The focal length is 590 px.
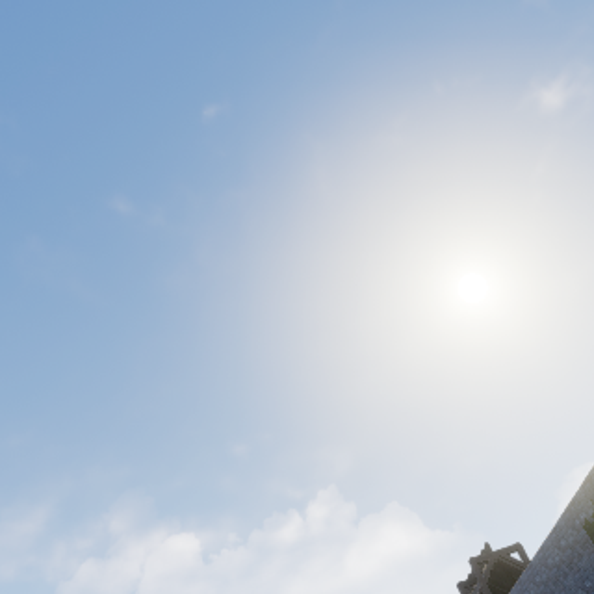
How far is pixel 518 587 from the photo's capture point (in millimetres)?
23325

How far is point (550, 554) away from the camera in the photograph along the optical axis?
20.7 metres

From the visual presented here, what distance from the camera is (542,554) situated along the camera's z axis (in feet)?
69.5

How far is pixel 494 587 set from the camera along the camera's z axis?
31510 millimetres

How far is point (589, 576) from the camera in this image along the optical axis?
18.6 meters
